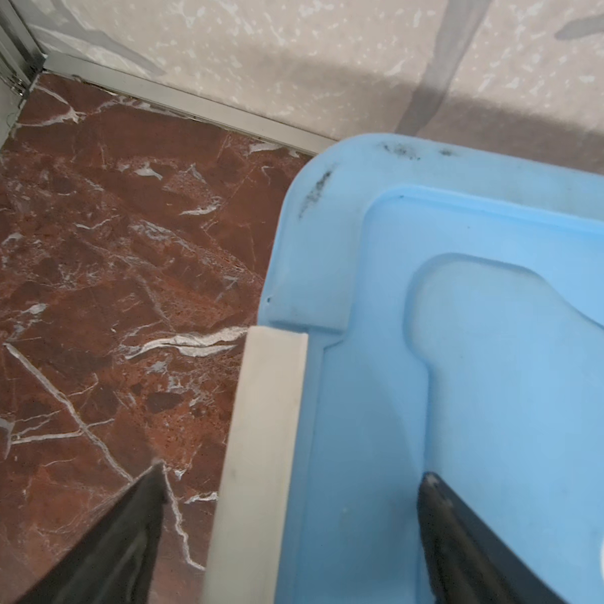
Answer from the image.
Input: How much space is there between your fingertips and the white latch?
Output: 0.017 m
